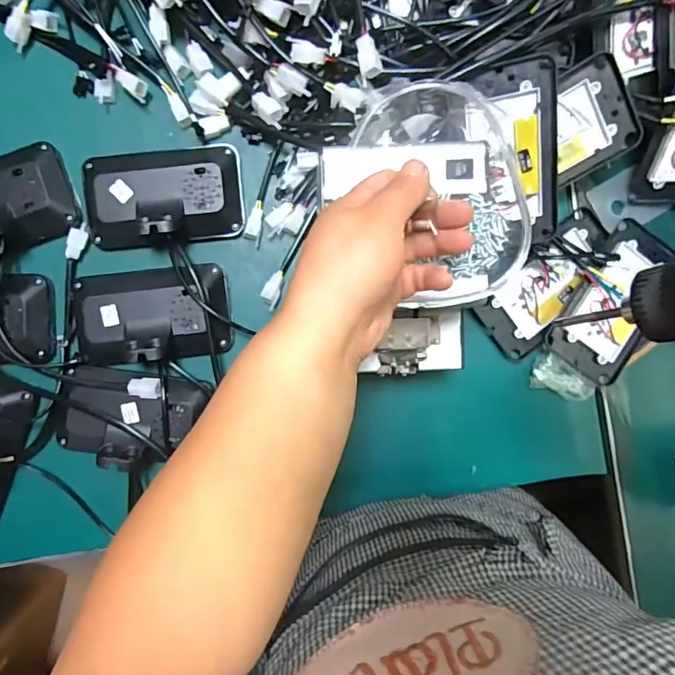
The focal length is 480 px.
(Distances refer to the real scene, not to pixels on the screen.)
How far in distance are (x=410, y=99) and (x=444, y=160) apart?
115mm

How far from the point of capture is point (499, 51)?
44.3 cm

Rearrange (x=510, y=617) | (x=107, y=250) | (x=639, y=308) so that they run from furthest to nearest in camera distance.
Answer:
1. (x=107, y=250)
2. (x=510, y=617)
3. (x=639, y=308)

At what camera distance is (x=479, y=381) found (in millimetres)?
517

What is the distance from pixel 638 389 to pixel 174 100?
1.824ft

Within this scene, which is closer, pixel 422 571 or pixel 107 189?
pixel 422 571

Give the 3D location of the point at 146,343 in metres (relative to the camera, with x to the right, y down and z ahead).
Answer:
(-0.189, 0.006, 0.461)

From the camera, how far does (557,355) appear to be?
51.2 centimetres

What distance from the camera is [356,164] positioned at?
0.36 m

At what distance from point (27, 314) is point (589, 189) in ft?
1.94

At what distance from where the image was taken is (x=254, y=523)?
23.6 centimetres

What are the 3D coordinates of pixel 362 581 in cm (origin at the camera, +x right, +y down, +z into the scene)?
(1.6, 16.6, 32.7)

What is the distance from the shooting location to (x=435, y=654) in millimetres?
234

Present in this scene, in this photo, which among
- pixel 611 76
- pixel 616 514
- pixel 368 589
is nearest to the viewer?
pixel 368 589

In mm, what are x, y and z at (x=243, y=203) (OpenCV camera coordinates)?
(-98, -138, 492)

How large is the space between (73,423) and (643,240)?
1.988ft

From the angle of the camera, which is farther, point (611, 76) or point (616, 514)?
point (616, 514)

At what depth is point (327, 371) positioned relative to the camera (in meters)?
0.25

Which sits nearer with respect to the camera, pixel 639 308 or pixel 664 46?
pixel 639 308

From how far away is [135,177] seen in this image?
0.46m

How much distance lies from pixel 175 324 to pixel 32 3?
0.35 m

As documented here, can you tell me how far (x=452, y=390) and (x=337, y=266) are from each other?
1.012 feet

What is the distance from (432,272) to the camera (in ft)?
0.99
